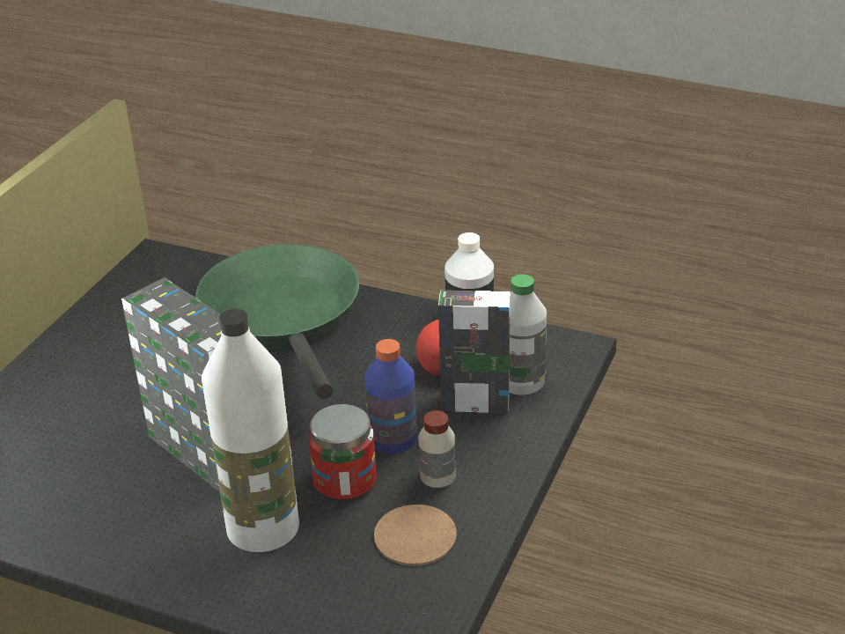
Tell me the distance from the camera to the bottle at (250, 438). (in m) No need to be exact.
1.5

Tell me the distance from the camera to the box at (474, 350). (in m) No need to be exact.
1.7

Tell me the distance from the camera to the jar at (342, 452). (in m) No need to be exact.
1.6

Tell me the distance from the camera to point (353, 283). (in m) No need to be exact.
2.0

Tell me the distance from the camera to point (763, 612). (in m) No need to be exact.
2.7

Tell me the distance from the camera to point (393, 262). (in m) No need to be exact.
3.8

Work out how far point (381, 534) is from the bottle at (250, 438). (in m) No need to be exact.
0.2

